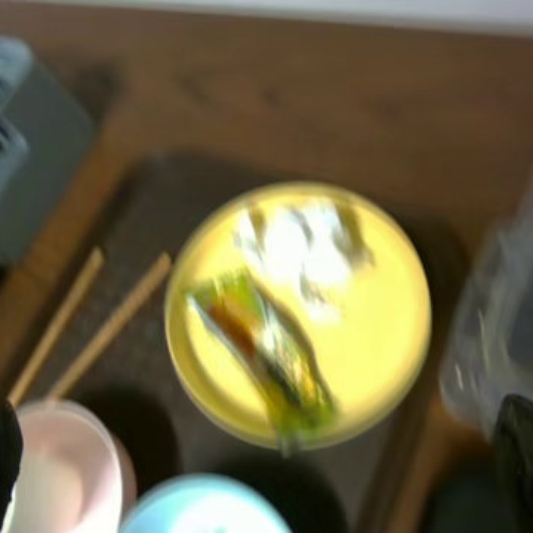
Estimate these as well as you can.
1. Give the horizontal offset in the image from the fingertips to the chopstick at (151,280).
Best guess: 80 millimeters to the left.
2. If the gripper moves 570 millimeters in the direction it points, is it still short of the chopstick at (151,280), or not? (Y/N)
N
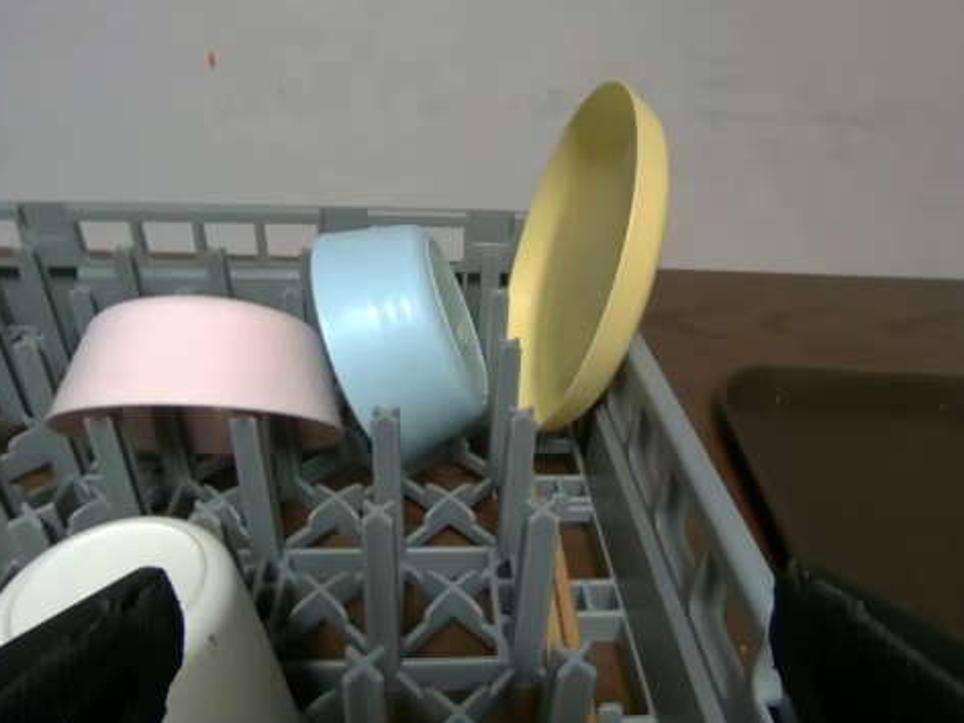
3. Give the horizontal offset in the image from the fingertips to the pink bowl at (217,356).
Best guess: 95 millimeters to the left.
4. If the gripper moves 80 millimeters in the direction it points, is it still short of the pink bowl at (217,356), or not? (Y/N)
Y
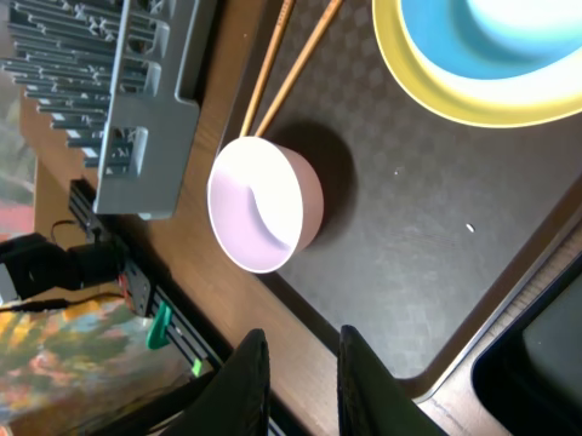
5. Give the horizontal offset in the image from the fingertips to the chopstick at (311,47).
Best guess: 12 millimeters to the right.
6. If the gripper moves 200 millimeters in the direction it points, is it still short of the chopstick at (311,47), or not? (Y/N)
Y
